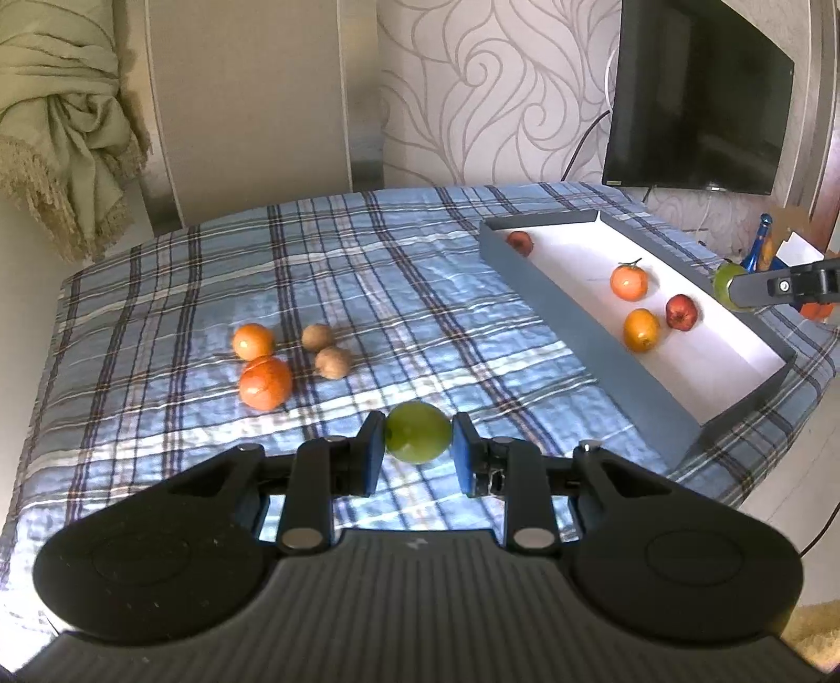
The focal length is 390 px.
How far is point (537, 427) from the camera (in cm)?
23.7
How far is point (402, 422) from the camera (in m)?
0.140
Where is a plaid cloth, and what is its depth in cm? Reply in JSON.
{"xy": [138, 399], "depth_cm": 26.1}
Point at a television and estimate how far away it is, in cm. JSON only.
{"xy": [701, 105], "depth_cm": 63.8}
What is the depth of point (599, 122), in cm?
70.3
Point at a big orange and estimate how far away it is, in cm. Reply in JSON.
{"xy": [640, 326], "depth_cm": 27.6}
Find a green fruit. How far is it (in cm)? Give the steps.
Position in the image: (418, 432)
Endpoints: (407, 462), (427, 404)
Span in pixels = √((427 − 407)² + (462 − 404)²) = 61 px
Physical span ≈ 2.3 cm
Depth = focal length × physical span ÷ span in pixels = 390 × 2.3 ÷ 61 = 14.7 cm
